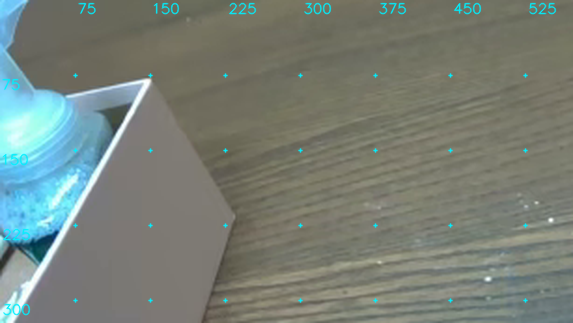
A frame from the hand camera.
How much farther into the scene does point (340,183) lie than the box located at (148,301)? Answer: Approximately 3.1 in.
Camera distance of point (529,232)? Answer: Approximately 11.3 in.
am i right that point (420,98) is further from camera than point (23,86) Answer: Yes.
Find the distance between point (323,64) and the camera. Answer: Approximately 18.9 in.
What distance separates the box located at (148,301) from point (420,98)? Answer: Approximately 8.7 in.
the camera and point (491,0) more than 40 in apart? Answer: No.
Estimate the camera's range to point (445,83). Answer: Approximately 16.0 in.
